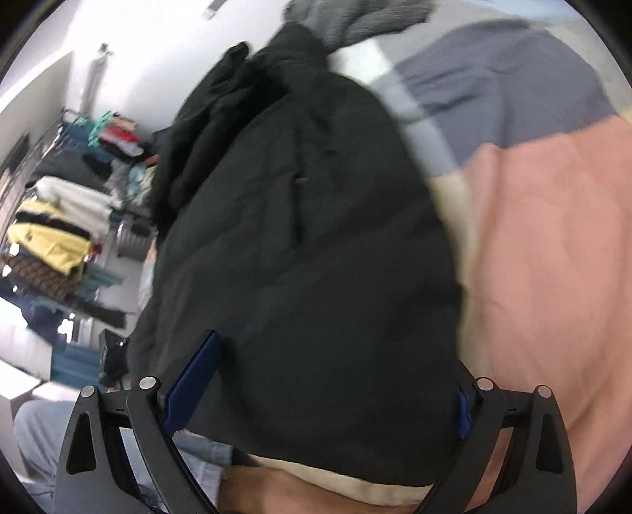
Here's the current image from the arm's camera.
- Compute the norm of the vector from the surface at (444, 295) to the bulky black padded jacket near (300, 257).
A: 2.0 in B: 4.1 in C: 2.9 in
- C
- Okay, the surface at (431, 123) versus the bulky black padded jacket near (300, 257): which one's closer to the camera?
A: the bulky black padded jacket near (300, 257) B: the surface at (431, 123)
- A
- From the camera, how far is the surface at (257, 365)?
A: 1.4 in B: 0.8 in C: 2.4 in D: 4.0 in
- D
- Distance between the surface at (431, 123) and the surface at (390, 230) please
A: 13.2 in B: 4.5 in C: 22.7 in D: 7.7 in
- B
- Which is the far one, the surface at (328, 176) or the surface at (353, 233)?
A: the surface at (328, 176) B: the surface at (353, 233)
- A
